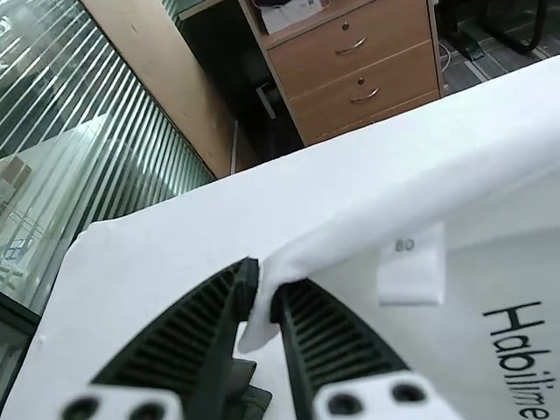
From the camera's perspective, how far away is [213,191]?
0.671 m

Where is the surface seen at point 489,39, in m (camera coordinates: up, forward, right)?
(0.881, 2.061, 1.091)

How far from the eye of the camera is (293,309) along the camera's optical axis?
0.105 m

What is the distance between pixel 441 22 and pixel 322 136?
118.6cm

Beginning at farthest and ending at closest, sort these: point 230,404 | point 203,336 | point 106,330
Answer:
point 106,330
point 230,404
point 203,336

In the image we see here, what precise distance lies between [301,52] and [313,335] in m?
1.500

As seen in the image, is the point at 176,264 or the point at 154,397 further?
the point at 176,264

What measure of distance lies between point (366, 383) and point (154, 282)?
1.758 feet

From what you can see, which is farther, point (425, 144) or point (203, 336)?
point (425, 144)

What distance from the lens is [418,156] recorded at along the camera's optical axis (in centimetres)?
53.4

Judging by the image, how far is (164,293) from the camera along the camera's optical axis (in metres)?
0.545

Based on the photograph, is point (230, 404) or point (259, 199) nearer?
point (230, 404)

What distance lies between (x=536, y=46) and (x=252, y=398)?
2.170 m

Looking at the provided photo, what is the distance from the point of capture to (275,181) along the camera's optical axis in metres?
0.620

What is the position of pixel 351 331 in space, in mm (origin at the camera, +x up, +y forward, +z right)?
(-29, 94, 17)

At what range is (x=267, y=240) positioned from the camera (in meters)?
0.537

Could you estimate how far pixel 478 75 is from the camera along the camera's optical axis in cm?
190.4

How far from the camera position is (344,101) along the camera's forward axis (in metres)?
1.611

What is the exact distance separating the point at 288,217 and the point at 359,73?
1164mm

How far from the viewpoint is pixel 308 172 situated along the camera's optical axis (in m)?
0.603

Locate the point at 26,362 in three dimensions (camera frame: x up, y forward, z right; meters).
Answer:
(-0.218, 0.561, -0.359)

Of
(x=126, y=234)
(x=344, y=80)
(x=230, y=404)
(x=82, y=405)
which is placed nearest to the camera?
(x=82, y=405)

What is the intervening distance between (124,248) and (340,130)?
1.242 meters
